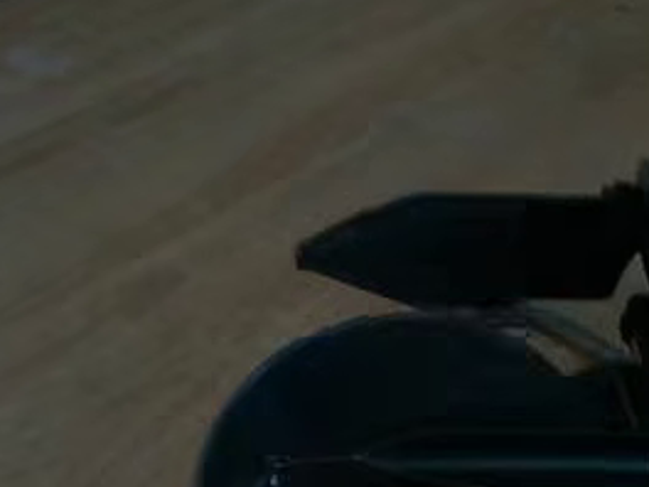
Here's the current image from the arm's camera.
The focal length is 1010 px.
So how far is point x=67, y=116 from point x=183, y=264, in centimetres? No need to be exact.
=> ~13 cm
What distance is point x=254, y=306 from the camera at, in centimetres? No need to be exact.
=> ~38 cm
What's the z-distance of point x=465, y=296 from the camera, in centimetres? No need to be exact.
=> ~25 cm
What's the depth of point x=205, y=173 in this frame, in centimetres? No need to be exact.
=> ~45 cm
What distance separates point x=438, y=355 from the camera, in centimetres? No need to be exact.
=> ~24 cm
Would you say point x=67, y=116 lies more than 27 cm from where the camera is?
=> yes
